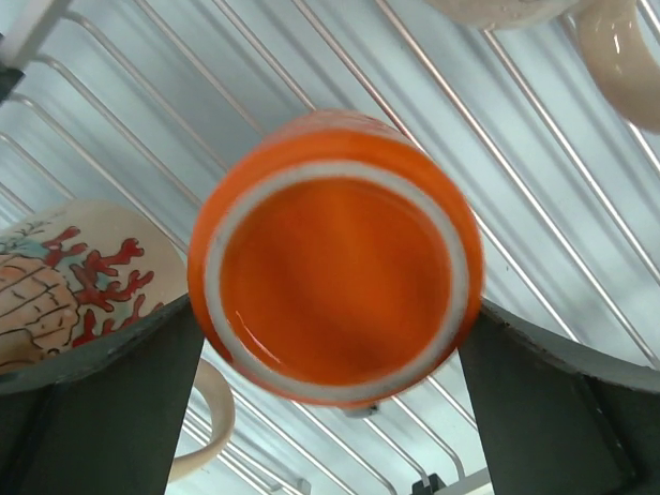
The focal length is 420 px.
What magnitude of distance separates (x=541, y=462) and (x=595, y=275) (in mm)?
194

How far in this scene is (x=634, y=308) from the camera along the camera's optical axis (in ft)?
0.793

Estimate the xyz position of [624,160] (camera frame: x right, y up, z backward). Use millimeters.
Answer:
(150, 44, -210)

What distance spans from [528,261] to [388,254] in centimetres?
16.2

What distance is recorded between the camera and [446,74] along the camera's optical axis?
0.664ft

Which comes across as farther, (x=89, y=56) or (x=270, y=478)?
(x=270, y=478)

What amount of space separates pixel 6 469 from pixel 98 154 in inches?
8.11

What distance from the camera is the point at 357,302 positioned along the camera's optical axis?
0.372 feet

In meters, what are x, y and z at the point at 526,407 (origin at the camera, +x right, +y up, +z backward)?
(0.041, -0.033, -0.086)

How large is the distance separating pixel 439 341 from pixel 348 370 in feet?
0.087

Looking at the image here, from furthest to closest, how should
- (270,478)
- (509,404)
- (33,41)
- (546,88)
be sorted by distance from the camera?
(270,478) → (546,88) → (33,41) → (509,404)

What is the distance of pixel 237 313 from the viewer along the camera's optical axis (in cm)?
11.2

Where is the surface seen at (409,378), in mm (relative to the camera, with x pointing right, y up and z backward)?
(23, -37, -119)

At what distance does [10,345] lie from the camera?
12.4cm

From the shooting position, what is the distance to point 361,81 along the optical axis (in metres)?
0.208

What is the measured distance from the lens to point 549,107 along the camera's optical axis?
0.204 metres

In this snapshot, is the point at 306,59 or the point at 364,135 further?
the point at 306,59

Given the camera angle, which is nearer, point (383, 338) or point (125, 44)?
point (383, 338)

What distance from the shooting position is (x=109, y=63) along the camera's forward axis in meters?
0.215

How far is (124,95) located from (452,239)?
19.8 cm

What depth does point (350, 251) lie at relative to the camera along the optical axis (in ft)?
0.356

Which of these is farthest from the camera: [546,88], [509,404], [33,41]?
[546,88]
